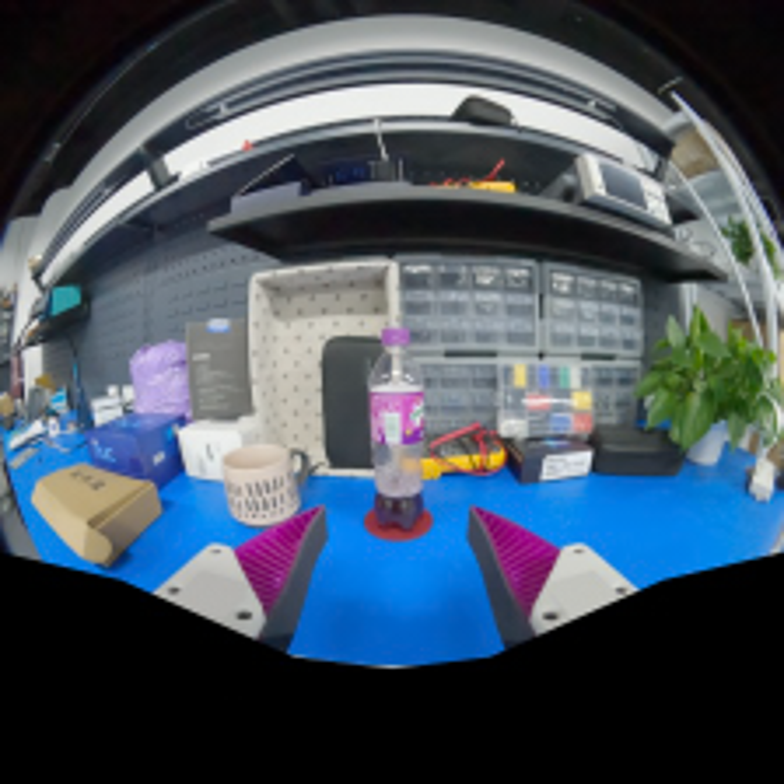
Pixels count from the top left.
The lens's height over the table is 231 mm.
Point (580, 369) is 174 mm above the table.
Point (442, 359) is 186 mm above the table.
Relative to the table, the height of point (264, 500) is 47 mm.
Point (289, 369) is 177 mm above the table.
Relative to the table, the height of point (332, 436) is 70 mm.
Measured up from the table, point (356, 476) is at 0 mm.
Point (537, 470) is 24 mm above the table.
